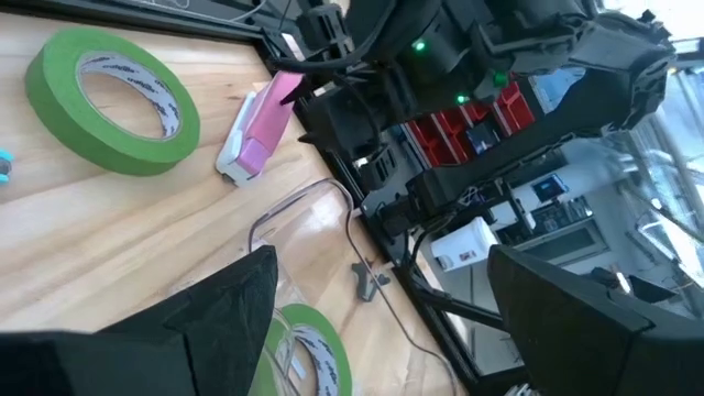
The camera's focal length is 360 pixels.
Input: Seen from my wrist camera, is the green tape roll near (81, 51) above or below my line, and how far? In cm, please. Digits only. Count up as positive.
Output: 7
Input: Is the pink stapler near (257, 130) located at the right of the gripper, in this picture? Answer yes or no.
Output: no
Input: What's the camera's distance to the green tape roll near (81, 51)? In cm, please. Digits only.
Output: 26
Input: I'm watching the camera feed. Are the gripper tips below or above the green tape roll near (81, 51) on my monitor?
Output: below
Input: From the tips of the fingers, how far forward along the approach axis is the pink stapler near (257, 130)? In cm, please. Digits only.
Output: 28
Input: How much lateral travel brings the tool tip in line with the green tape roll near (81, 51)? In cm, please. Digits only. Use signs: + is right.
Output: -22
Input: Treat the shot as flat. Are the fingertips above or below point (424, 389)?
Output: above
